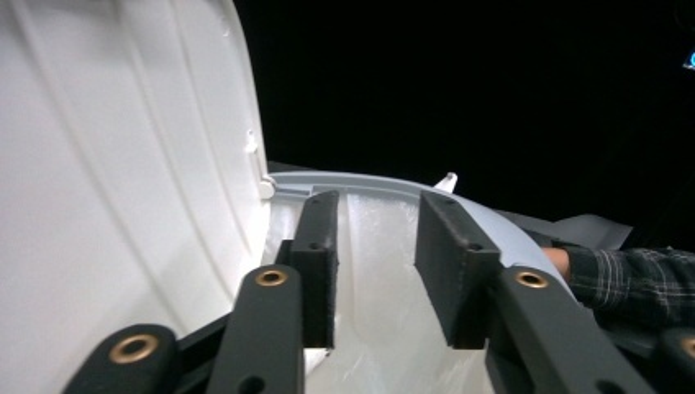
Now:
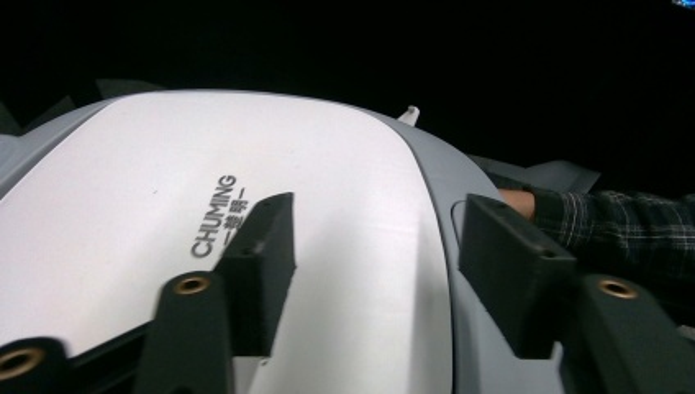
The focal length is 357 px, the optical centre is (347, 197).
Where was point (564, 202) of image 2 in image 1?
[598, 259]
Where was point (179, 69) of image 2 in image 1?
hidden
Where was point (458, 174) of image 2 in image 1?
[509, 240]
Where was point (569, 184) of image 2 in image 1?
[599, 240]
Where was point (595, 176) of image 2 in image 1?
[626, 232]
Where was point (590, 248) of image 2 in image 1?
[629, 305]
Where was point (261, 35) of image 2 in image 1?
[295, 101]
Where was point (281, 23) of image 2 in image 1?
[313, 91]
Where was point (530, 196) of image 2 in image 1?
[564, 253]
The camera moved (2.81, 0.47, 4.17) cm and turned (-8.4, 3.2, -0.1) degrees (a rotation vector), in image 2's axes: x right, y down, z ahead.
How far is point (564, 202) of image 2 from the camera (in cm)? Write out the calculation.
Match in image 1: (598, 259)
Lens distortion: small
With the camera's turn undone = (598, 259) rotated by (8.4, -3.2, 0.1) degrees = (566, 205)
Shift in y = 205 - 202 = 3 px, too small to triangulate
Depth by eye ≈ 38.6 cm
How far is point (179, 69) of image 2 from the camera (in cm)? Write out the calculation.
Match in image 1: hidden, so can't triangulate
Depth by eye ≈ 146.2 cm
